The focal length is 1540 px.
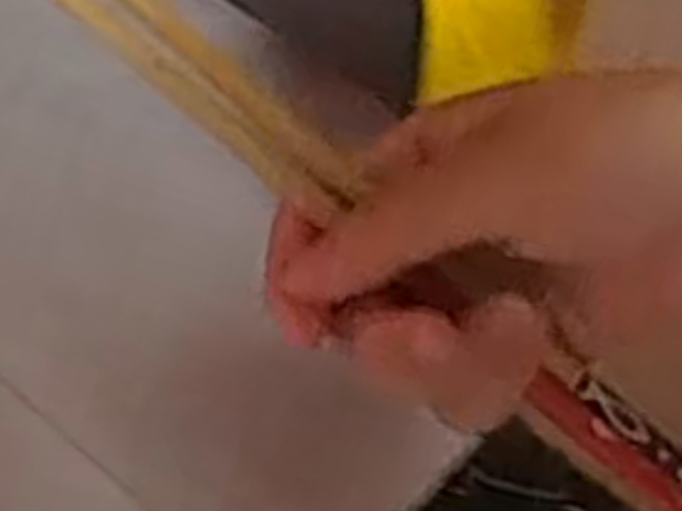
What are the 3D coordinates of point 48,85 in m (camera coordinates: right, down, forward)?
(-0.315, -0.184, 1.642)

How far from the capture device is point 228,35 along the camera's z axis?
1.634 m

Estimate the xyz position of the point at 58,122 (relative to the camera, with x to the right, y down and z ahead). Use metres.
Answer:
(-0.300, -0.142, 1.619)

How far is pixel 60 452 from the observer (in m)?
1.437

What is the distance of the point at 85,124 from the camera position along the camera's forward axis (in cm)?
161.8

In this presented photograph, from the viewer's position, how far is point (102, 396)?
1.472 meters

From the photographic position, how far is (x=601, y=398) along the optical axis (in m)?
0.373

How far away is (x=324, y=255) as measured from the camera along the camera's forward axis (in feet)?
1.139

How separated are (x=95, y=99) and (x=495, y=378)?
132.3 centimetres

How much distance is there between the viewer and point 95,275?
1.541 metres

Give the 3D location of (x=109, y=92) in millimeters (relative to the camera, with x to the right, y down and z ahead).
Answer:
(-245, -173, 1624)

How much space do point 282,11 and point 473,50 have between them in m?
0.849

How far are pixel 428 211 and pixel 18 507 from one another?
1151 millimetres

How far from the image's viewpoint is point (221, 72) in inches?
14.12

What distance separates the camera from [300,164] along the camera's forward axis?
36.0 centimetres
